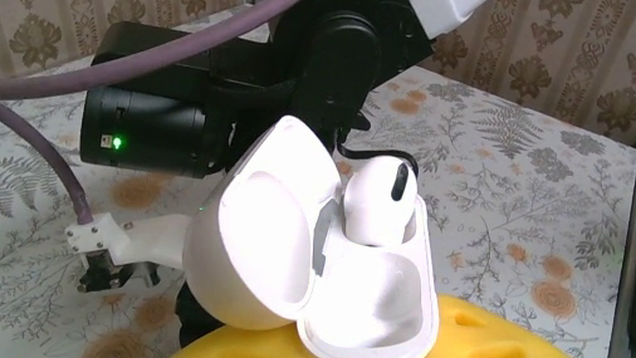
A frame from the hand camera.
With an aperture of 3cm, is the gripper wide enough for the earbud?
yes
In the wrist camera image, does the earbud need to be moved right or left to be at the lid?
left
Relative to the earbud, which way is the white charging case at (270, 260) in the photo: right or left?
left
